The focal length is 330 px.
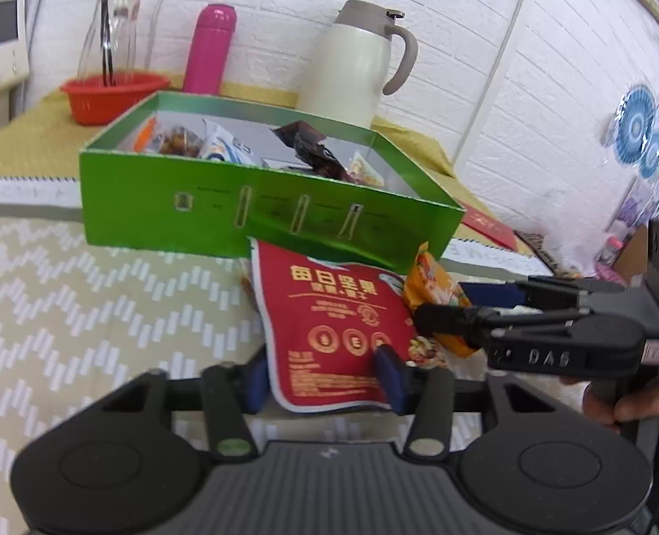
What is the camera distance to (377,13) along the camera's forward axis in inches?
15.12

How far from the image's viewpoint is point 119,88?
12.55 inches

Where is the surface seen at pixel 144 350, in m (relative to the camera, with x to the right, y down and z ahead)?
(-0.094, 0.042, 0.145)

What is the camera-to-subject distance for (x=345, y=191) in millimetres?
208

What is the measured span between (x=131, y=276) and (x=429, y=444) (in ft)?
0.625

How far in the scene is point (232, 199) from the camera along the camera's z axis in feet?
0.632

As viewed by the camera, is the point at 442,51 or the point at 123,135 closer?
the point at 123,135

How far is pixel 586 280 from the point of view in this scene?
19.6 cm

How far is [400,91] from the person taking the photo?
575 millimetres

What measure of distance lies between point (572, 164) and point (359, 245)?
0.908 metres

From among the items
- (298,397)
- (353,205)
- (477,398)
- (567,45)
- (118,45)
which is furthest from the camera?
(567,45)

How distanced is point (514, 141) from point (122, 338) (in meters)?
0.852

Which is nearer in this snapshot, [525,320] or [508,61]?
[525,320]

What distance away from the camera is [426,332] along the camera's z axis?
0.658 feet

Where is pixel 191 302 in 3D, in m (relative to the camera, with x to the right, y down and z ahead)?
(-0.081, 0.020, 0.181)

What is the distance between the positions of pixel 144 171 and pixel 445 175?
600mm

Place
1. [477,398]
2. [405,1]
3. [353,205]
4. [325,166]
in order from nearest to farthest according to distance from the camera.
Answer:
[477,398] → [353,205] → [325,166] → [405,1]

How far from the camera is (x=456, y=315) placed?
18.1 centimetres

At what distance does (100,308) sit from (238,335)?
0.275 feet

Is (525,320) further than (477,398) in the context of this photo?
Yes

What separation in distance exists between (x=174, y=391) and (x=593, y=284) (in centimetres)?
26.3

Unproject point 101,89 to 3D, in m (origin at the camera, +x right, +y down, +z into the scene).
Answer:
(-0.301, -0.236, 0.306)

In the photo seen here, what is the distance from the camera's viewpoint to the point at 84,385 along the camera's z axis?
0.380 ft
